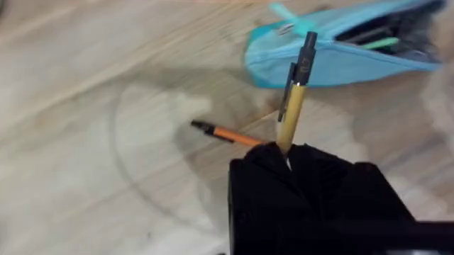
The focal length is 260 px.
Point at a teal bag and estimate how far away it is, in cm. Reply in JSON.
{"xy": [349, 63], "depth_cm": 29.8}
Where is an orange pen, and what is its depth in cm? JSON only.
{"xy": [215, 131], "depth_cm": 35.4}
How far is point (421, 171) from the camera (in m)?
0.40
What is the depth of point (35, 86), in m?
0.33
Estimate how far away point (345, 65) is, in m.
0.30
